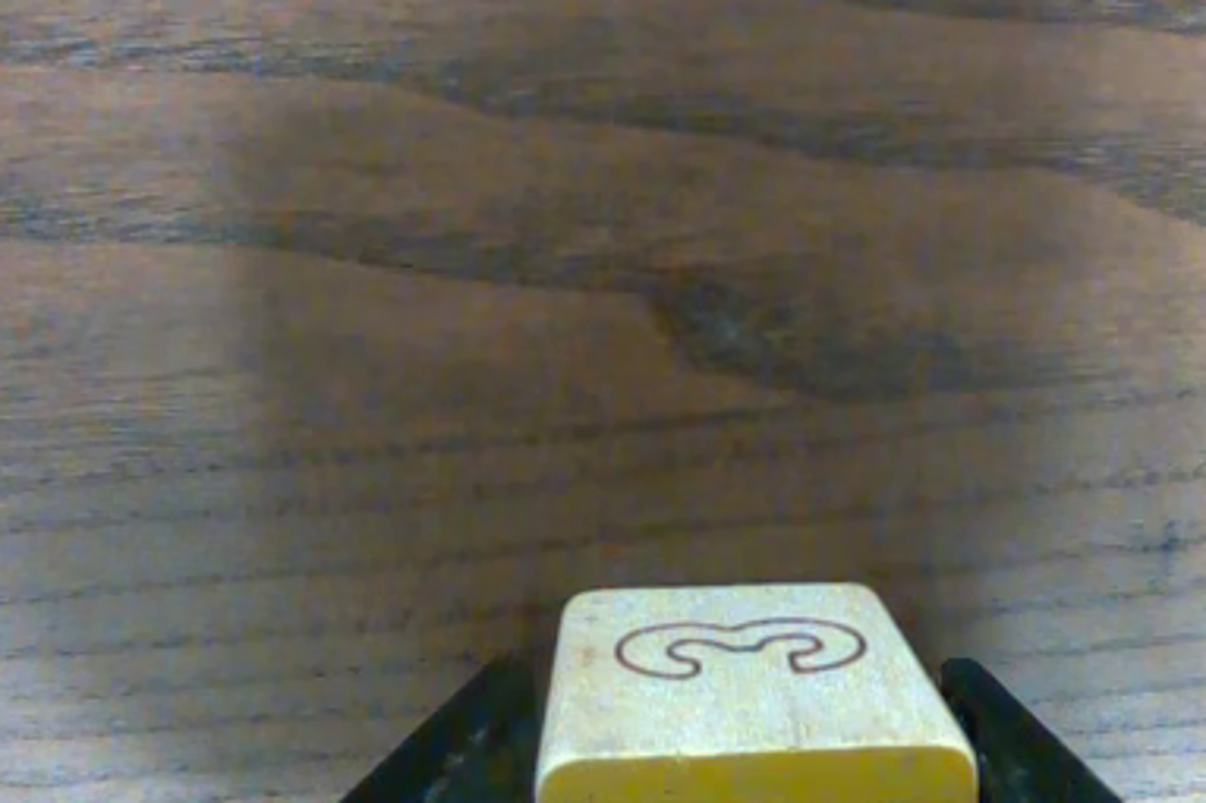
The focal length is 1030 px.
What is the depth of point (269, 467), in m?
0.092
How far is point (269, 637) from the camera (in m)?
0.094
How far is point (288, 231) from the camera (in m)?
0.089
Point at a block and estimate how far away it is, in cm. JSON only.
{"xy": [754, 782], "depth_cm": 6.8}
